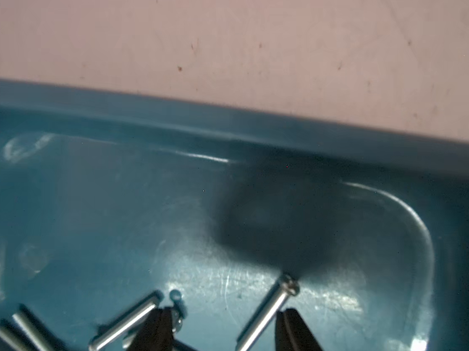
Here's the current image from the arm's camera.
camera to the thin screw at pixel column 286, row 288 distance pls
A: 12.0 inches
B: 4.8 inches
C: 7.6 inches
B
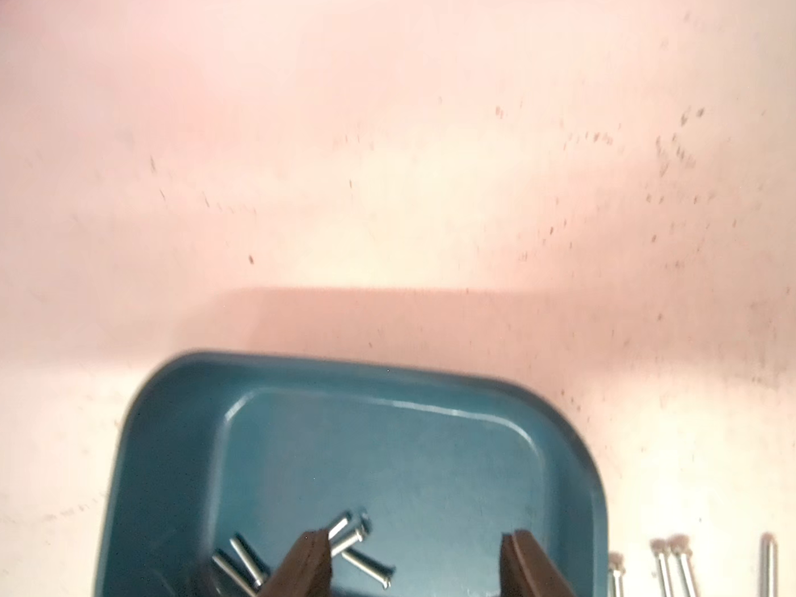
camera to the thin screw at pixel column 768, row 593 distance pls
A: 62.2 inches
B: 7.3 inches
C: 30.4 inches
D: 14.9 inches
B
